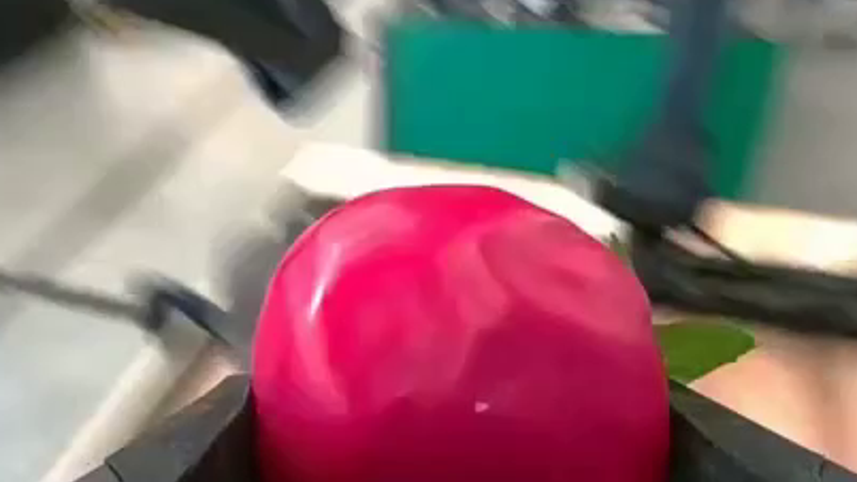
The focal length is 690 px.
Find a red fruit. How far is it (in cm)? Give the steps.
Position in the image: (461, 389)
Edge pixels: (256, 402), (666, 402)
Size in the image = 666 - 256 = 410 px
Actual size ≈ 5.4 cm
Distance = focal length · actual size / size in the image = 690 · 5.4 / 410 = 9.1 cm
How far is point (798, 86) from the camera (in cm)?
261.3
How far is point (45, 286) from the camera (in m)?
2.150
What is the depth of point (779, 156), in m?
2.285
